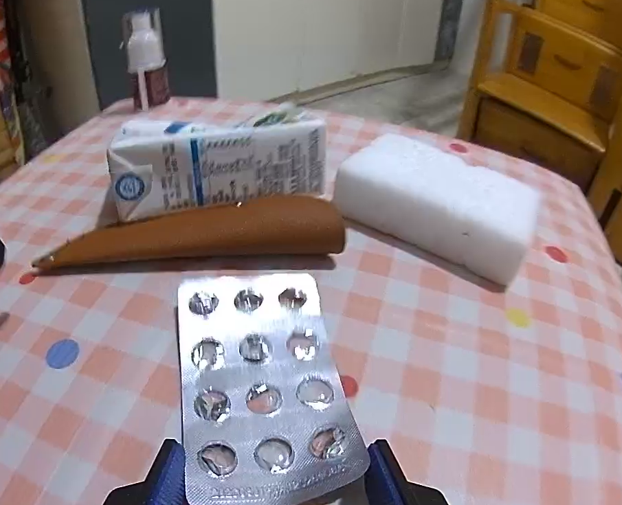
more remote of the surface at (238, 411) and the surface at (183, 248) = the surface at (183, 248)
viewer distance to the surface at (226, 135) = 19.0 centimetres
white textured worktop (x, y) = no white textured worktop in this image
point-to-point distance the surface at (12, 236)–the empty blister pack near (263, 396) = 18.3 centimetres
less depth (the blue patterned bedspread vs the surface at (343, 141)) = not in the image
